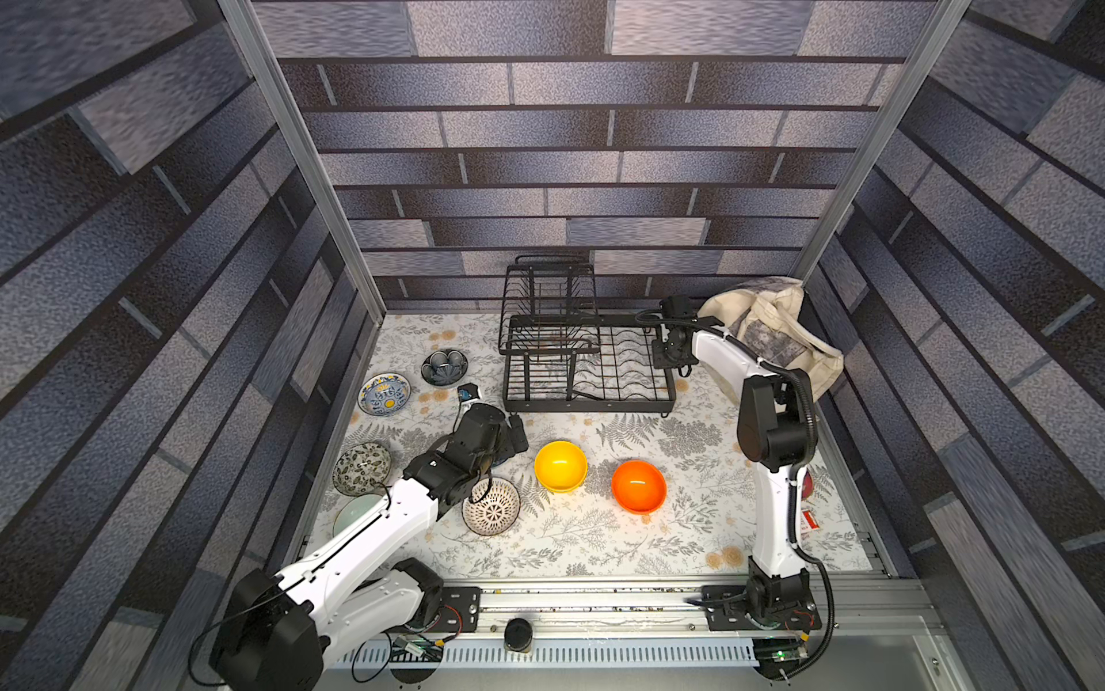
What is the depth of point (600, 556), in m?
0.816
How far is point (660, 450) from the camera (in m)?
0.963
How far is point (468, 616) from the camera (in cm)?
74.6
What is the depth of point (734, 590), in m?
0.771
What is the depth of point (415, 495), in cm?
54.0
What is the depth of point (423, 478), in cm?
57.8
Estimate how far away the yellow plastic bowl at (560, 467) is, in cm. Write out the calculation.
True span ≈ 11.5 cm
Edges: (534, 467), (587, 467)
Span in the image = 587 - 534 = 53 px
Focal length ≈ 420 px
Distance = focal length * true span / span in the image = 420 * 11.5 / 53 = 91.1 cm
